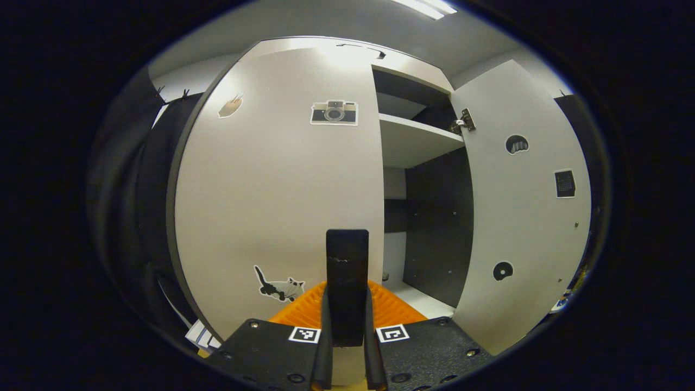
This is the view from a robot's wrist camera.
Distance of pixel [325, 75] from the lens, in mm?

Estimated at 194mm.

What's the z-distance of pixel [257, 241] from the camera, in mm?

Looks like 158mm.

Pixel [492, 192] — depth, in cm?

It's roughly 24.3cm from the lens.

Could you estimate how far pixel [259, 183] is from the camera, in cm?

16.4cm from the camera.

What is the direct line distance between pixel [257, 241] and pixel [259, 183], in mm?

Just about 68mm.

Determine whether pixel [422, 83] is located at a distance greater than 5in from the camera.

yes

